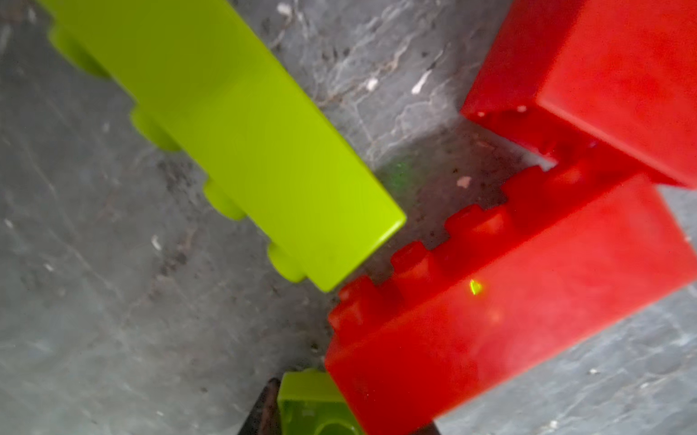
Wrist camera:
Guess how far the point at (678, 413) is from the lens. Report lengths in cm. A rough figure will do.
10 centimetres.
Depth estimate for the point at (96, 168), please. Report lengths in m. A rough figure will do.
0.08 metres.
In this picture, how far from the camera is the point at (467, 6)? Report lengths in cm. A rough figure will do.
7 centimetres.
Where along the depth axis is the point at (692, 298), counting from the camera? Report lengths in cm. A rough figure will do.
9 centimetres.
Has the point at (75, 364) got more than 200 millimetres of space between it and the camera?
No.
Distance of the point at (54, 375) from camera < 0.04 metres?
No.
